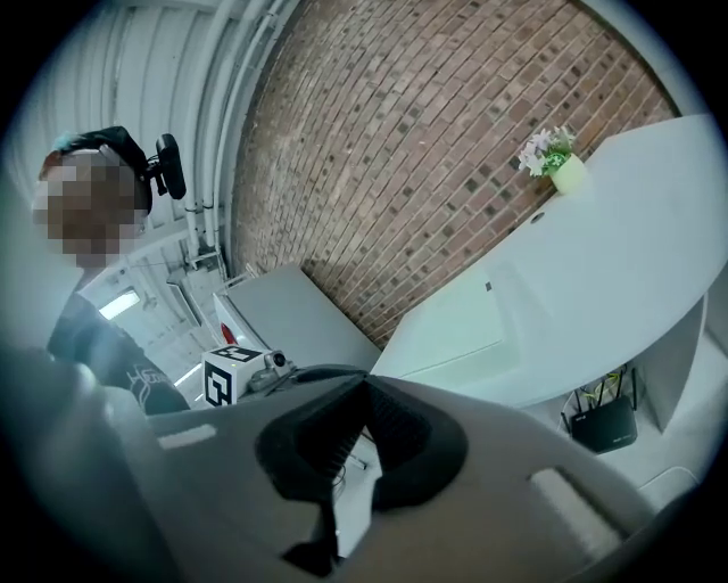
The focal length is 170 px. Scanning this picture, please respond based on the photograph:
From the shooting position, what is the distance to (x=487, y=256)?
0.567m

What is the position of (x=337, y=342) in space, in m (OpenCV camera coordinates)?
(-0.145, 0.302, 0.977)

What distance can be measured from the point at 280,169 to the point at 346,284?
0.863 meters

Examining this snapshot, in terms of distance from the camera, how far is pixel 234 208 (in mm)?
1365

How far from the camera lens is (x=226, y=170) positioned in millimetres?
1105

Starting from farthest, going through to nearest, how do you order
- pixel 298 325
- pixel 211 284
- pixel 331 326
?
pixel 211 284, pixel 331 326, pixel 298 325

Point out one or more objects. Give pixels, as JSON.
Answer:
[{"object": "folder", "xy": [456, 336]}]

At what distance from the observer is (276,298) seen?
0.924 m

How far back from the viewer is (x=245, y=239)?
4.912 ft

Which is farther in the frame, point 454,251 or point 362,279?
point 362,279

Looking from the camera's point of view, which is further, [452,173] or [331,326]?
[331,326]

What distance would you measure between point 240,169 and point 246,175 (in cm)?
12.0

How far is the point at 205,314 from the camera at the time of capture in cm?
106.4

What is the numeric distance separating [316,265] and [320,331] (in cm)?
44.9

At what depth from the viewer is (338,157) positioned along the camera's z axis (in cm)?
70.9

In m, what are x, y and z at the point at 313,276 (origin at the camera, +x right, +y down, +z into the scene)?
(-0.349, -0.105, 1.203)

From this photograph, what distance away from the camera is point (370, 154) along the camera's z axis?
2.089ft

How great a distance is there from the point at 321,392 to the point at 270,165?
1.365 m
